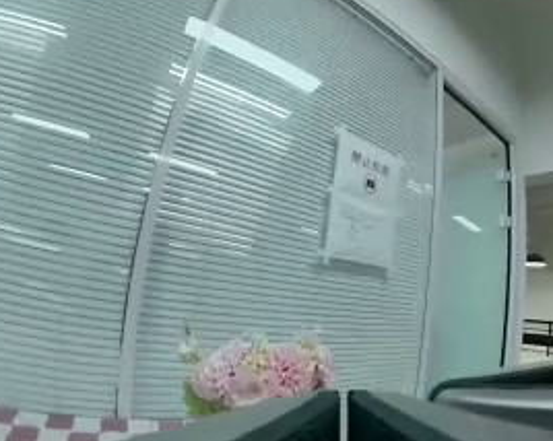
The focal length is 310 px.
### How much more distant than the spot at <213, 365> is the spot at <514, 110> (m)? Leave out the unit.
1.54

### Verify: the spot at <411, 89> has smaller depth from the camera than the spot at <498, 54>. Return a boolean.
true

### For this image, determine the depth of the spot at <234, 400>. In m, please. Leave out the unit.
0.29

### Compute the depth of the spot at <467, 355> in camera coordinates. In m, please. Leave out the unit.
1.40

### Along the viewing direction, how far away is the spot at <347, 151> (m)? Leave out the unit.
1.09

